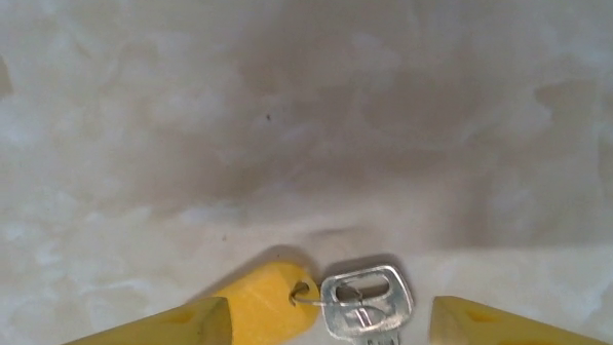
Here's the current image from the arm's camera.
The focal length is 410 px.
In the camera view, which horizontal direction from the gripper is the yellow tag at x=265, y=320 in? Left
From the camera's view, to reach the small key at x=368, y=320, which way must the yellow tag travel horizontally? Right
